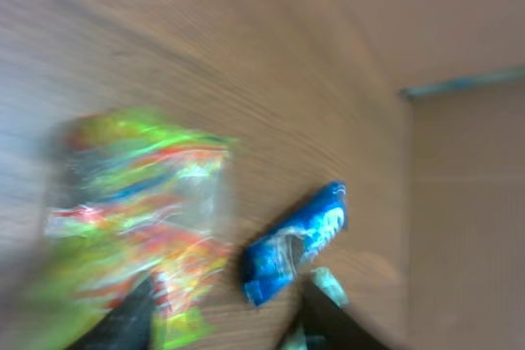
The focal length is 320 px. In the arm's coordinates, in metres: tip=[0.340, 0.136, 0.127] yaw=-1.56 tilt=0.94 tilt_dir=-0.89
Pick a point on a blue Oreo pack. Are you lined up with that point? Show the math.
Blue Oreo pack: pixel (294, 241)
Spot straight below the gripper: (60, 246)
Error right in the picture: about 0.212 m
Error up in the picture: about -0.010 m
Picture right, in the arm's axes = (cos(yaw), sin(yaw)) = (cos(-1.56), sin(-1.56)) = (0.011, -1.000)
Picture up, in the arm's axes = (-sin(yaw), cos(yaw)) = (1.000, 0.011)
Move = error right * picture right + error up * picture up = 0.212 * (0.011, -1.000) + (-0.010) * (1.000, 0.011) = (-0.008, -0.212) m
Goal = tip + move = (0.340, 0.136) + (-0.008, -0.212) = (0.332, -0.076) m
Distance to move = sqrt((-0.008)^2 + (-0.212)^2) = 0.212 m
Lined up (within 0.02 m)? 0.212 >= 0.02, so no
